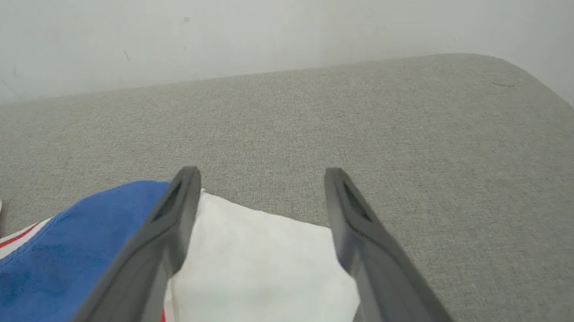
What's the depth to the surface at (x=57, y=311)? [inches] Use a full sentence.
From the lens, the surface at (x=57, y=311) is about 7.7 inches away.
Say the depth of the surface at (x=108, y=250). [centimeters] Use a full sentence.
Measured from the camera, the surface at (x=108, y=250) is 21.5 centimeters away.
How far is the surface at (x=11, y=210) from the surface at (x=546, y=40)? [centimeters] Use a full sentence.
The distance from the surface at (x=11, y=210) to the surface at (x=546, y=40) is 79.6 centimeters.
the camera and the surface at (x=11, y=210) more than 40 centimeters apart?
No
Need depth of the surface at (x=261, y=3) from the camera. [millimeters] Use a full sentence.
Measured from the camera, the surface at (x=261, y=3) is 506 millimeters away.
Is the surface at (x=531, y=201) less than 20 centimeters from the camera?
No
